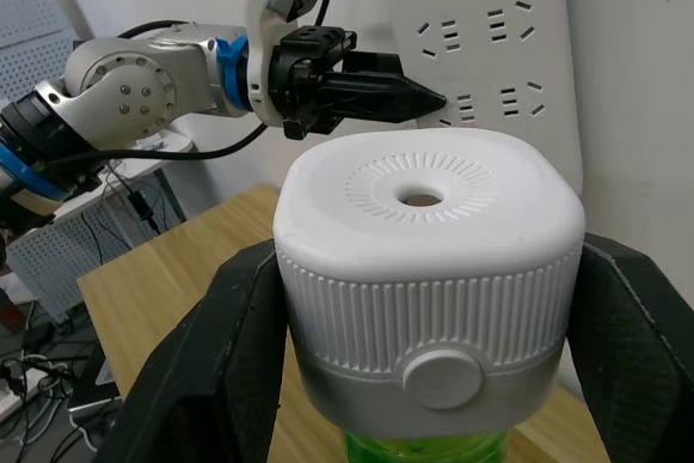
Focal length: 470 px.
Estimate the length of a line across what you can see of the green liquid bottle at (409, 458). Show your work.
True size: about 3.2 cm
Edge pixels: (349, 459), (503, 458)
Apparent size = sqrt((503 - 349)^2 + (459 - 458)^2) = 154 px
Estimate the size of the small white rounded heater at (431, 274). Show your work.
True size: about 6.6 cm
Edge pixels: (423, 131), (442, 436)
Apparent size = sqrt((442 - 423)^2 + (436 - 131)^2) = 306 px
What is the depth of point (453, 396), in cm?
7.5
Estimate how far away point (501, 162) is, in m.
0.10
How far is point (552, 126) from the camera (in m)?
0.27
